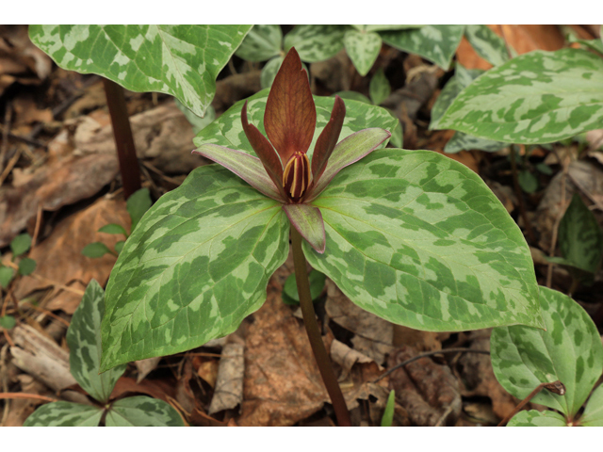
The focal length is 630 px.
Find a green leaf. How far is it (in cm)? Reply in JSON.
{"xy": [426, 245], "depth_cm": 22.7}
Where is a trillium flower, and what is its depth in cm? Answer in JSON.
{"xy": [293, 148], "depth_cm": 24.2}
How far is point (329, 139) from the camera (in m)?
0.23
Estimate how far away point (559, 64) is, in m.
0.31
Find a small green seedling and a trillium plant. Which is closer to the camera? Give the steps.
Small green seedling: pixel (99, 381), depth: about 29.5 cm
Trillium plant: pixel (327, 221), depth: about 23.8 cm
Compare the depths: 23.8 < 29.5
Closer to the camera: trillium plant
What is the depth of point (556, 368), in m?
0.27
